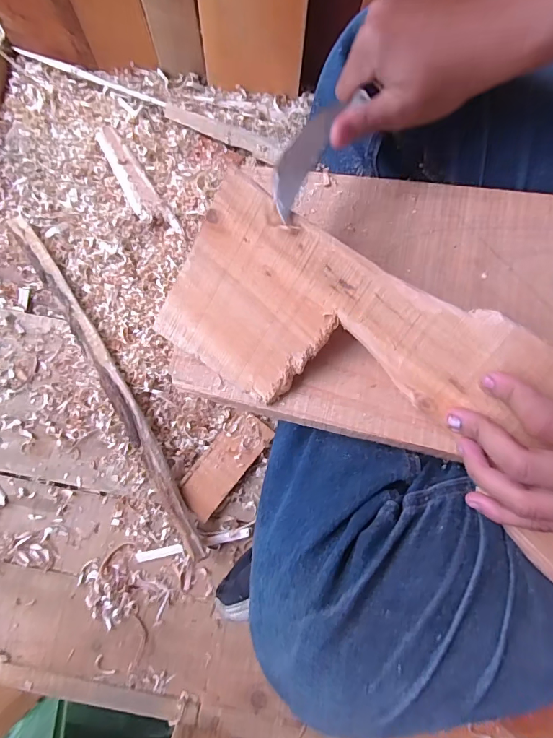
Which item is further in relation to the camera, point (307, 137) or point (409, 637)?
point (307, 137)

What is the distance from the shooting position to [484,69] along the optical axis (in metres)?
0.260

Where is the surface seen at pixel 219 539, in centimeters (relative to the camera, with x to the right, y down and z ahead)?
(-6.0, 17.7, 44.3)

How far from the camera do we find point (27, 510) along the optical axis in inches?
17.30

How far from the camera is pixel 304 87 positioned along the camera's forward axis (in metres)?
0.529

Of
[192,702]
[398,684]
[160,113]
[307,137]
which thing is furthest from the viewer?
[160,113]

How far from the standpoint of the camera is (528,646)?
0.250 meters

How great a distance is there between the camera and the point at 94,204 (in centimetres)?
50.2

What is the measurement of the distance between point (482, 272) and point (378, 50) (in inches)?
6.30

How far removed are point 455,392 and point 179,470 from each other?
0.304 m

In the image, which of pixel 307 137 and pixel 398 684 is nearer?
pixel 398 684

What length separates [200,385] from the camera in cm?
30.5

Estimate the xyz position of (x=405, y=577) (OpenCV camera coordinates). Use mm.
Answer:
(71, 114, 238)

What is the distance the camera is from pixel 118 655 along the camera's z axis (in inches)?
16.46

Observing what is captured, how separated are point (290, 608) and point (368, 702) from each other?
2.26 inches

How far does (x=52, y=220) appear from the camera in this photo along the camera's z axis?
498mm

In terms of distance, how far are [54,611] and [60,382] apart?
23.3 cm

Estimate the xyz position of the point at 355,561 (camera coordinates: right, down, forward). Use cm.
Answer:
(4.4, 10.7, 24.1)

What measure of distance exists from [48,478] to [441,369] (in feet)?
1.355

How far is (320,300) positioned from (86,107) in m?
0.477

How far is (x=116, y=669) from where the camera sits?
41.7 cm

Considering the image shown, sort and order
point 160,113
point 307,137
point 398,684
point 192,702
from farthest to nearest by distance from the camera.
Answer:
point 160,113 → point 192,702 → point 307,137 → point 398,684
